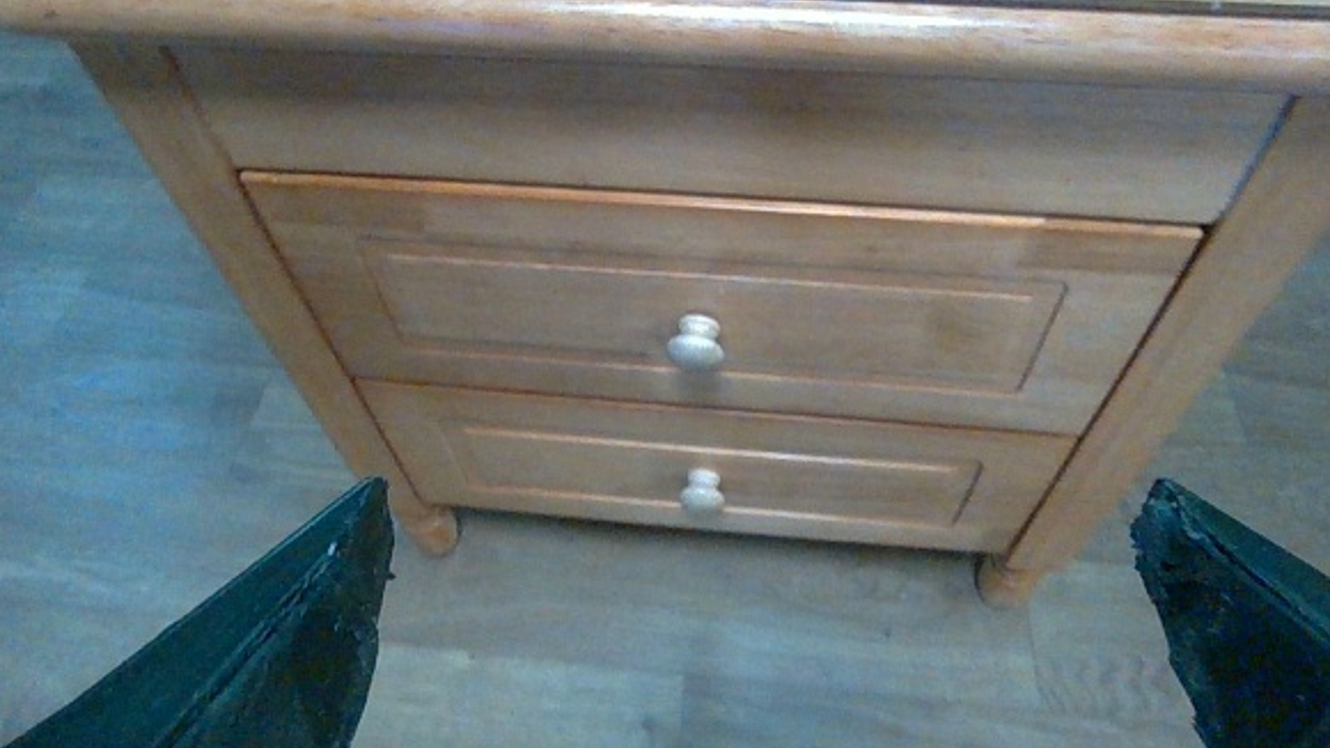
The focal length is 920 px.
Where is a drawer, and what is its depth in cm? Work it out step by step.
Location: (544, 455)
Opposite edges: (393, 443), (1040, 496)
Size in pixels = sqrt((1040 - 393)**2 + (496 - 443)**2) = 649 px
Actual size ~ 36.0 cm
Distance = focal length * actual size / size in pixels = 920 * 36.0 / 649 = 51.0 cm
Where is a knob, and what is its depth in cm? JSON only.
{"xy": [693, 347], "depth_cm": 38.2}
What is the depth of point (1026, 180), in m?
0.31
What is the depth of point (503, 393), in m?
0.46
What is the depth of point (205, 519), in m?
0.69
